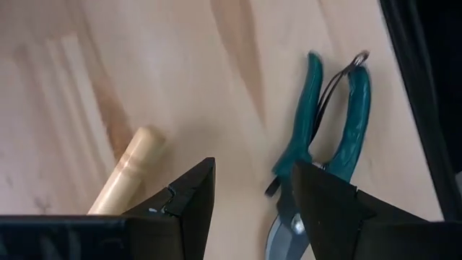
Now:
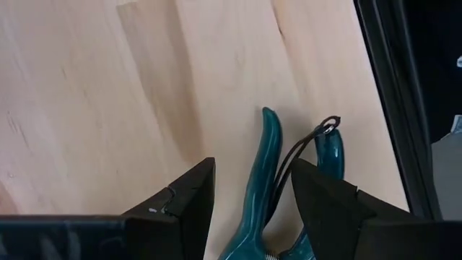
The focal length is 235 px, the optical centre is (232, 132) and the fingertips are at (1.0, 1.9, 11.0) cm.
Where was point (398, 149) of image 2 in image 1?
[409, 90]
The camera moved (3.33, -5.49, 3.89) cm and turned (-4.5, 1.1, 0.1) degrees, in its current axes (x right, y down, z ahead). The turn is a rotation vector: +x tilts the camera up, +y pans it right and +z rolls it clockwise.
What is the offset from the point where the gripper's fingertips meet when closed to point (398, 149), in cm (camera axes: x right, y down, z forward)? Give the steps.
In image 1: (409, 90)
Lens distortion: small
With the camera's turn undone = (409, 90) rotated by (4.5, -1.1, -0.1) degrees = (405, 71)
Shift in y = 71 - 149 = -78 px
Pixels from centre = 71 - 132 = -61 px
Depth = (focal length * move down - pixels from centre * move ahead) / shift = (235 * (-5.49) - (-61) * 3.89) / (-78) = (-1290.15 - (-237.29)) / (-78) = -1052.86 / (-78) = 13.5 cm
Right of the camera = (x - centre x) * depth / focal length = (398 - 232) * 13.5 / 235 = 9.5 cm
Down from the camera = (y - centre y) * depth / focal length = (149 - 132) * 13.5 / 235 = 1.0 cm
From the fingertips = (right, down, depth) - fingertips = (9.5, 1.0, 13.5) - (1.0, 1.9, 11.0) = (8.5, -0.9, 2.5) cm
Between the fingers? no
